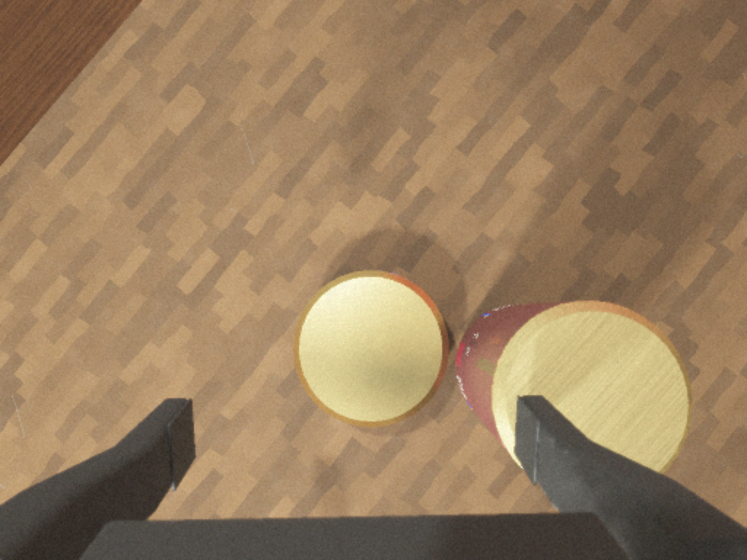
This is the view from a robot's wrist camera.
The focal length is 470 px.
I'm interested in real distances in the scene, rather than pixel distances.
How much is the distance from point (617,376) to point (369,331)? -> 0.122 m.
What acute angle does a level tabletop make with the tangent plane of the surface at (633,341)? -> 0 degrees.
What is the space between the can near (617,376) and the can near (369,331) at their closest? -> 0.008 m.
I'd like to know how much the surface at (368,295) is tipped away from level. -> 0 degrees.
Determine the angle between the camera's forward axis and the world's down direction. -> 4 degrees.
